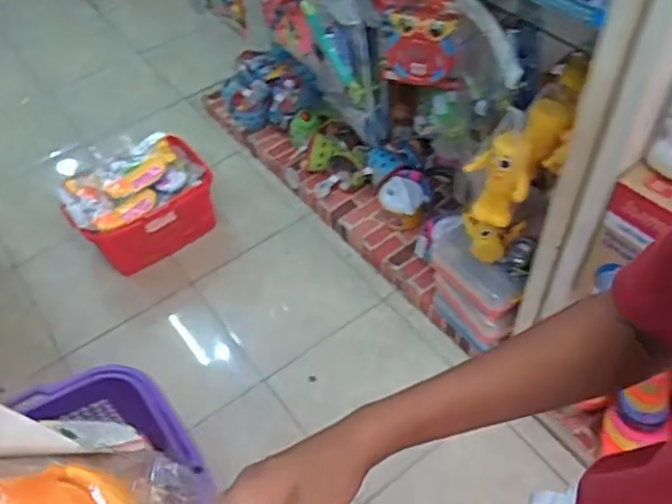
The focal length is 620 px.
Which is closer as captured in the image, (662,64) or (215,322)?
(662,64)

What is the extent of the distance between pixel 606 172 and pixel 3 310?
152.4 centimetres

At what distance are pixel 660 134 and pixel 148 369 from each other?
50.93 inches

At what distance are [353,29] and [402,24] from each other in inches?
4.13

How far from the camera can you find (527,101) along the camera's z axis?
1055 mm

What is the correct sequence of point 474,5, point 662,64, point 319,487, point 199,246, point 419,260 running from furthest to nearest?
point 199,246 > point 419,260 > point 474,5 > point 662,64 > point 319,487

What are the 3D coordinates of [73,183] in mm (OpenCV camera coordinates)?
(-727, -191, 1715)

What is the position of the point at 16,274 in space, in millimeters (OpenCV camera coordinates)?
(-902, 63, 1748)

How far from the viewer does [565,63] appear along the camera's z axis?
1012 mm

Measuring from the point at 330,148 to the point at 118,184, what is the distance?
60.3cm

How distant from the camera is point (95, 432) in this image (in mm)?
412

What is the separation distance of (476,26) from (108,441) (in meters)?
0.976

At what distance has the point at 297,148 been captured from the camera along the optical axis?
1872mm

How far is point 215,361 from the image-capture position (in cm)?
162.3

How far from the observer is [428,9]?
1.155m

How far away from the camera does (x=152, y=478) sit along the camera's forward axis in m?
0.383

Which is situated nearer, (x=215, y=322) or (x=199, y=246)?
(x=215, y=322)

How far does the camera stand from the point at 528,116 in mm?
1061

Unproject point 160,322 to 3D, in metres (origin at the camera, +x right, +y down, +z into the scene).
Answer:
(-0.471, 0.188, 1.662)

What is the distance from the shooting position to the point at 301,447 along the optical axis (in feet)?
1.370

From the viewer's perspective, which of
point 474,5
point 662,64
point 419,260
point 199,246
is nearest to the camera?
point 662,64

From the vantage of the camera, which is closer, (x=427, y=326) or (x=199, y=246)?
(x=427, y=326)

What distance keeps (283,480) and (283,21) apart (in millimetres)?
1475
